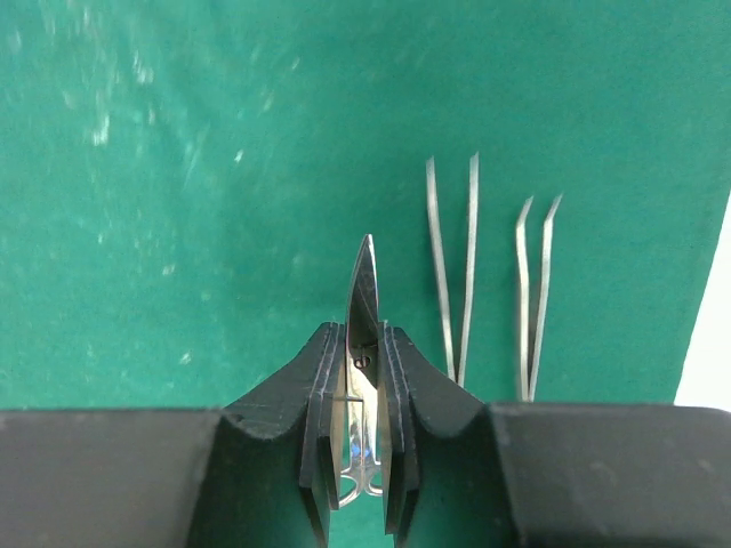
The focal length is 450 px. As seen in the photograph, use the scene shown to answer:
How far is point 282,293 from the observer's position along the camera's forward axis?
0.171 m

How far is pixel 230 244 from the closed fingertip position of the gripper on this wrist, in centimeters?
5.5

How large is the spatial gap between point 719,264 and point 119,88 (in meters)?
0.237

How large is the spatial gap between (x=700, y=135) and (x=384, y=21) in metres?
0.124

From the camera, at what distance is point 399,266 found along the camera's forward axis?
0.172 m

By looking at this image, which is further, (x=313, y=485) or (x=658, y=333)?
(x=658, y=333)

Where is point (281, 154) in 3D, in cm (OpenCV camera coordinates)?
(-2.8, -4.0, 15.3)

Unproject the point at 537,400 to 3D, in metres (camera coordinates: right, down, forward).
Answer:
(0.079, 0.058, 0.202)

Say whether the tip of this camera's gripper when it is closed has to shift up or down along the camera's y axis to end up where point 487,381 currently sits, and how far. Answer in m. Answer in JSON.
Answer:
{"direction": "down", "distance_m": 0.029}

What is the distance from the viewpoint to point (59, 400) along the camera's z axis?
0.178 metres

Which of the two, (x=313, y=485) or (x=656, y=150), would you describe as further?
(x=656, y=150)

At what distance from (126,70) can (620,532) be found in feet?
0.535

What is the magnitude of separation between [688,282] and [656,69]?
8.9 cm

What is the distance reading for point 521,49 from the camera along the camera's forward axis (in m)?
0.148

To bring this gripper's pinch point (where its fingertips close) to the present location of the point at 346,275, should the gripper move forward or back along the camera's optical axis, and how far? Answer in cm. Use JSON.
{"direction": "forward", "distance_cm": 2.2}

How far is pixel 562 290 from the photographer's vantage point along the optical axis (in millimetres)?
183

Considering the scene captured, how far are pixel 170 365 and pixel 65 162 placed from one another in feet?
0.270

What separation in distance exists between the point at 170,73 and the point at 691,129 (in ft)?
0.601

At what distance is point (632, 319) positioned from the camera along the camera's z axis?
0.191 meters

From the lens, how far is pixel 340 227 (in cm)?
16.4

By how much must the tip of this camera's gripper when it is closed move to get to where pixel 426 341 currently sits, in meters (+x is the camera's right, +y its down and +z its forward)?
(0.029, 0.010, 0.036)

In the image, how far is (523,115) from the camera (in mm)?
156

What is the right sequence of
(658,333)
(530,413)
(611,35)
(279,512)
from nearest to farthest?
(530,413)
(279,512)
(611,35)
(658,333)

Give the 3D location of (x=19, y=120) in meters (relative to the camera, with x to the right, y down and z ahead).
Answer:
(-0.108, -0.048, 0.141)

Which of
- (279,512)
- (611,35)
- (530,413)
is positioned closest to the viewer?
(530,413)

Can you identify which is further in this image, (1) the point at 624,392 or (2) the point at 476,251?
(1) the point at 624,392

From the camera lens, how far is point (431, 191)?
6.40 inches
